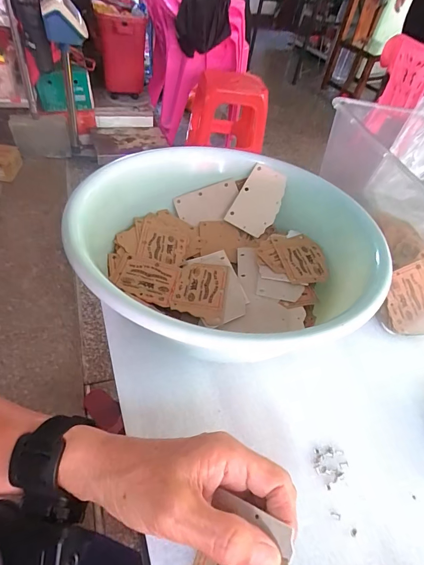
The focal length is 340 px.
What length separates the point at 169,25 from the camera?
66.24 inches

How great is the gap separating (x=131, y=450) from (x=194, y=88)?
218.0 cm

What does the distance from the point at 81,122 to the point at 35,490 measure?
203.8 cm

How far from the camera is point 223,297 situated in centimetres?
34.2

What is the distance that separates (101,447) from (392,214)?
446 mm

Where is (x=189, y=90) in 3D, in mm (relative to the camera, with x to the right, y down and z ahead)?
(-134, -1145, 2032)

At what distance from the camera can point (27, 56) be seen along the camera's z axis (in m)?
1.628

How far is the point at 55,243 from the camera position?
1399 mm

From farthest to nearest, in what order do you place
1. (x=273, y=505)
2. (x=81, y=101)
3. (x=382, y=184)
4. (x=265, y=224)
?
1. (x=81, y=101)
2. (x=382, y=184)
3. (x=265, y=224)
4. (x=273, y=505)

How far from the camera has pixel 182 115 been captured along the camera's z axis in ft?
7.340

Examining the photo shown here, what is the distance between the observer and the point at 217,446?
0.211 meters

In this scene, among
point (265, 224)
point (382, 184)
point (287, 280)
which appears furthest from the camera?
point (382, 184)

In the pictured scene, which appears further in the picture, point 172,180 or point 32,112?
point 32,112

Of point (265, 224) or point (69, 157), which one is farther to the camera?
point (69, 157)

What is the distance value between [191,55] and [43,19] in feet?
2.245

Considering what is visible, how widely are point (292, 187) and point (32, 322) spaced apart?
41.66 inches

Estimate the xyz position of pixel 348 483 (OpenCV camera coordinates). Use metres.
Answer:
(0.110, 0.162, 0.274)

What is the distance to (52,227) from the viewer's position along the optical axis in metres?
1.430

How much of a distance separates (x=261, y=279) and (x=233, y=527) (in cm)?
23.3

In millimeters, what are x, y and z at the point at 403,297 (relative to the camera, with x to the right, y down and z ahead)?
(214, 17, 380)

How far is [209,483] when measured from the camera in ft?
0.667

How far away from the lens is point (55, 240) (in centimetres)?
141.0

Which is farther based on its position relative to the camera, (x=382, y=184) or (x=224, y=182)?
(x=382, y=184)
